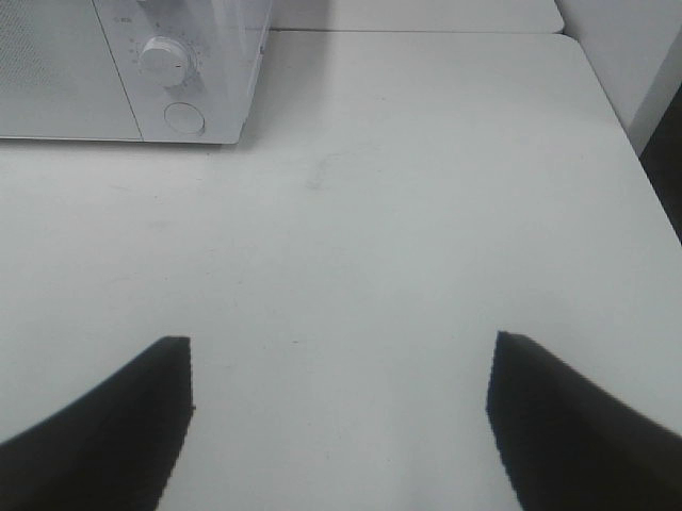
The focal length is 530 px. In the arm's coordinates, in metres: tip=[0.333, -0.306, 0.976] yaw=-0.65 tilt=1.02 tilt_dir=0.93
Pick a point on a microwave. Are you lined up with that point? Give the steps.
Microwave: at (129, 64)
Where the gripper would land if it went straight down: below the image
Error right in the image ≈ -0.173 m
Error up in the image ≈ 0.345 m
Image right, in the arm's axes = (cos(yaw), sin(yaw)) = (cos(-0.65), sin(-0.65)) = (0.796, -0.605)
Image up, in the arm's axes = (-sin(yaw), cos(yaw)) = (0.605, 0.796)
Move = error right × image right + error up × image up = -0.173 × (0.796, -0.605) + 0.345 × (0.605, 0.796) = (0.071, 0.379) m
Target = tip + move = (0.333, -0.306) + (0.071, 0.379) = (0.404, 0.073) m
Distance to move = √(0.071² + 0.379²) = 0.386 m
Lined up (within 0.02 m)? 0.386 ≥ 0.02, so no
